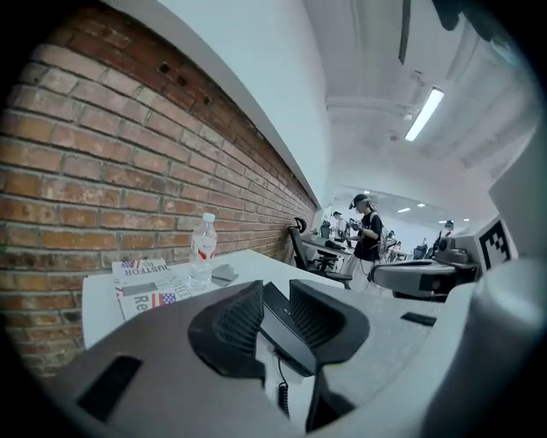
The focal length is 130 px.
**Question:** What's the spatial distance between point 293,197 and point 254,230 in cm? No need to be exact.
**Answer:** 75 centimetres.

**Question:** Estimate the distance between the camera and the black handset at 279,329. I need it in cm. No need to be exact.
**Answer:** 21 centimetres.

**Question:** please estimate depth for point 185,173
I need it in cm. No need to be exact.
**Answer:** 39 centimetres.

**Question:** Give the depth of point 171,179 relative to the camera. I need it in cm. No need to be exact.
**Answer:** 35 centimetres.

